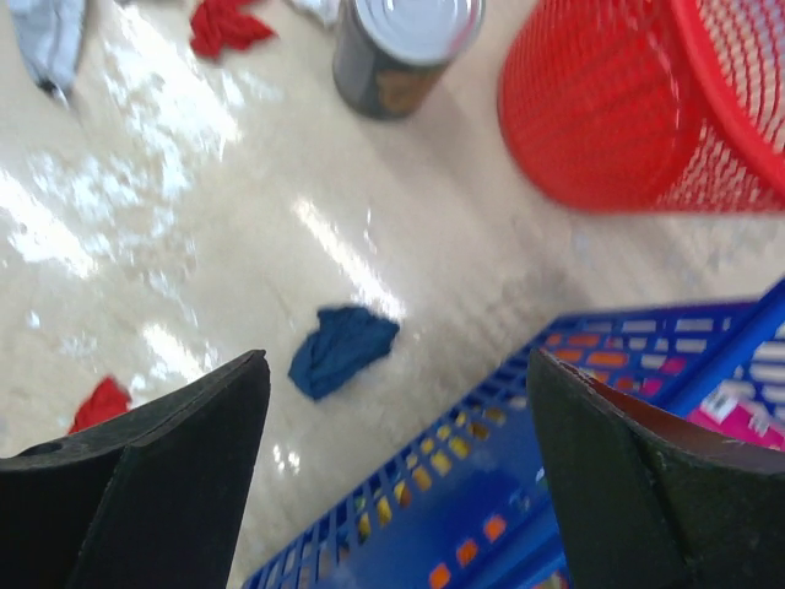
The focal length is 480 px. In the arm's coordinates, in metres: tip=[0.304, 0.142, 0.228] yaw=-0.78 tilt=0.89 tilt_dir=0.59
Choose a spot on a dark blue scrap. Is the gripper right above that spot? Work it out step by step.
Dark blue scrap: at (352, 336)
Where the gripper would land: (332, 323)
Error right in the picture ~ 0.013 m
Error up in the picture ~ -0.009 m
Picture right, in the arm's axes = (cos(yaw), sin(yaw)) = (cos(-0.78), sin(-0.78)) = (0.711, -0.703)
Picture up, in the arm's axes = (-sin(yaw), cos(yaw)) = (0.703, 0.711)
Move = error right * picture right + error up * picture up = 0.013 * (0.711, -0.703) + (-0.009) * (0.703, 0.711) = (0.003, -0.016) m
New position = tip + move = (0.304, 0.142) + (0.003, -0.016) = (0.307, 0.126) m
Length of the move = sqrt(0.003**2 + (-0.016)**2) = 0.016 m
Lined up (within 0.02 m)? 0.016 < 0.02, so yes
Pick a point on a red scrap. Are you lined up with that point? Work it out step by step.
Red scrap: at (218, 25)
Where the gripper would land: (332, 323)
Error right in the picture ~ -0.079 m
Error up in the picture ~ 0.205 m
Picture right, in the arm's axes = (cos(yaw), sin(yaw)) = (cos(-0.78), sin(-0.78)) = (0.711, -0.703)
Picture up, in the arm's axes = (-sin(yaw), cos(yaw)) = (0.703, 0.711)
Move = error right * picture right + error up * picture up = -0.079 * (0.711, -0.703) + 0.205 * (0.703, 0.711) = (0.088, 0.201) m
New position = tip + move = (0.304, 0.142) + (0.088, 0.201) = (0.392, 0.343) m
Length of the move = sqrt(0.088**2 + 0.201**2) = 0.219 m
Lined up (within 0.02 m)? 0.219 >= 0.02, so no
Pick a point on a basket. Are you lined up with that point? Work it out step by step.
Basket: at (642, 104)
Where the gripper would land: (332, 323)
Error right in the picture ~ 0.124 m
Error up in the picture ~ 0.108 m
Picture right, in the arm's axes = (cos(yaw), sin(yaw)) = (cos(-0.78), sin(-0.78)) = (0.711, -0.703)
Picture up, in the arm's axes = (-sin(yaw), cos(yaw)) = (0.703, 0.711)
Move = error right * picture right + error up * picture up = 0.124 * (0.711, -0.703) + 0.108 * (0.703, 0.711) = (0.164, -0.010) m
New position = tip + move = (0.304, 0.142) + (0.164, -0.010) = (0.468, 0.132) m
Length of the move = sqrt(0.164**2 + (-0.010)**2) = 0.164 m
Lined up (within 0.02 m)? 0.164 >= 0.02, so no
